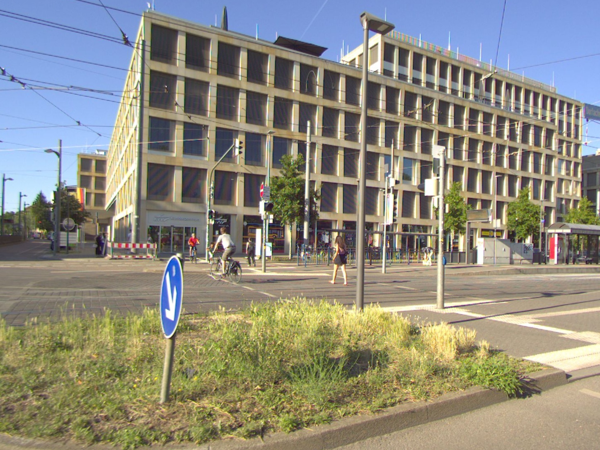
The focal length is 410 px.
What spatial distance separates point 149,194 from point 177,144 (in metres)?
4.74

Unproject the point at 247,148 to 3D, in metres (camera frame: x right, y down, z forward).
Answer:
(-4.89, -6.94, 38.69)

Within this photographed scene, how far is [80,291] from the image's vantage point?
35.8 feet

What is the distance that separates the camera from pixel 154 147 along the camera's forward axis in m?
34.8

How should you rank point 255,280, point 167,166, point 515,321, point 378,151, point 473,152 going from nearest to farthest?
point 515,321 → point 255,280 → point 167,166 → point 378,151 → point 473,152

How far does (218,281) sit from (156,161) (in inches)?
930

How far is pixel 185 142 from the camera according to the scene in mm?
36102

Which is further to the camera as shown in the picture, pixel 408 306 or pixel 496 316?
pixel 408 306

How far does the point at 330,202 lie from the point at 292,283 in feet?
97.1

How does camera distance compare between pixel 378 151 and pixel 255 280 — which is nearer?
pixel 255 280

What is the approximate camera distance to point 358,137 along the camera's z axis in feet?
20.2

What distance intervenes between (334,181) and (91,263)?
2665 centimetres

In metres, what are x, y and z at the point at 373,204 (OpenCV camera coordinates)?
(8.26, -2.19, 45.34)

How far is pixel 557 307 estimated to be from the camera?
9067mm

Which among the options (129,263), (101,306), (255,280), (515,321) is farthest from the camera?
(129,263)

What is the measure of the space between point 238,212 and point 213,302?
1125 inches

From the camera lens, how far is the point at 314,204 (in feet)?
111

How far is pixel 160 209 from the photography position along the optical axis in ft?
115

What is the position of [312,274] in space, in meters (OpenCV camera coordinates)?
(0.52, 2.01, 17.02)

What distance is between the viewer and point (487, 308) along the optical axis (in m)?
8.67

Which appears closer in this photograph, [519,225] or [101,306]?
[101,306]

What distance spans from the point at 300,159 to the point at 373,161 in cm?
1463

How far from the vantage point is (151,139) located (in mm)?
34662
